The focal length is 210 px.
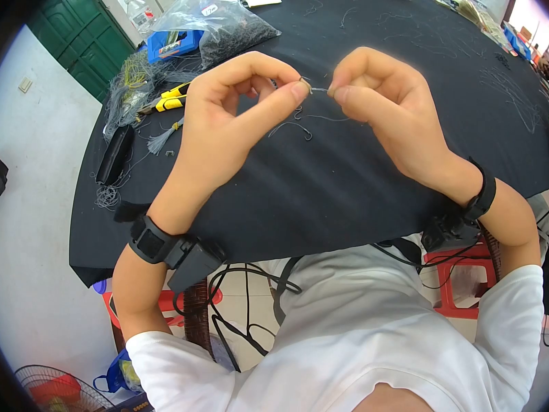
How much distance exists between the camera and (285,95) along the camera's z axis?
11.1 centimetres

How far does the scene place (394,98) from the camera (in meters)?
0.117

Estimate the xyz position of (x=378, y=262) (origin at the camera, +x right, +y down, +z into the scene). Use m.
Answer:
(0.170, 0.093, 0.307)

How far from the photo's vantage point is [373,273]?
297 millimetres

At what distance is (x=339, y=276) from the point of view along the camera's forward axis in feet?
1.009

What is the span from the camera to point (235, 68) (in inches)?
4.25

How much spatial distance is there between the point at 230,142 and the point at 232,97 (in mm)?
57

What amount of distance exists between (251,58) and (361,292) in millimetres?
315

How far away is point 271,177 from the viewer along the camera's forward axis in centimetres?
22.0

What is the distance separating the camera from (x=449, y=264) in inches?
24.81

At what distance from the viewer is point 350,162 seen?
211 mm

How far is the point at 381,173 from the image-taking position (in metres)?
0.200

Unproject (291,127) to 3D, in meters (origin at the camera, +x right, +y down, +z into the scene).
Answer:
(0.019, -0.092, 0.234)

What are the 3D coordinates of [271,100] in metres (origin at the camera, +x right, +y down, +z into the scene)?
(-0.003, -0.060, 0.109)
